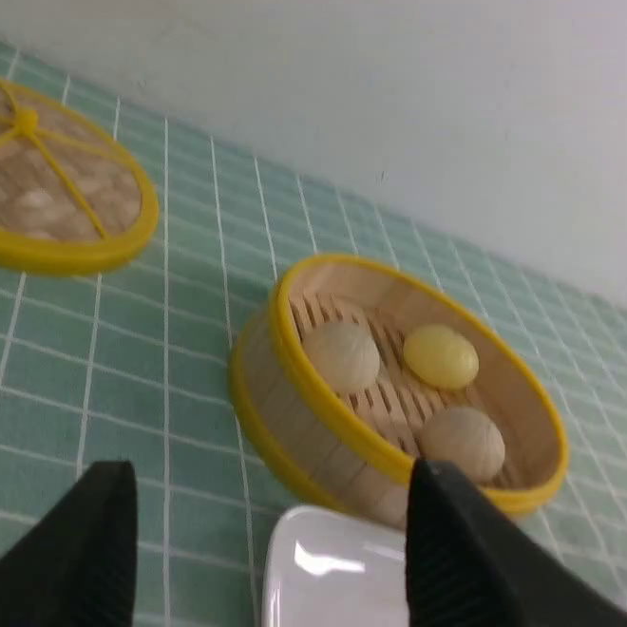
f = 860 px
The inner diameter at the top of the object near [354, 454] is 21.4 centimeters.
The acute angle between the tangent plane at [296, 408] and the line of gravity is 2 deg.
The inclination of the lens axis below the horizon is 29 deg.
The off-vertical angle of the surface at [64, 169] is 75 deg.
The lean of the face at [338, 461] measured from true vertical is 2 deg.
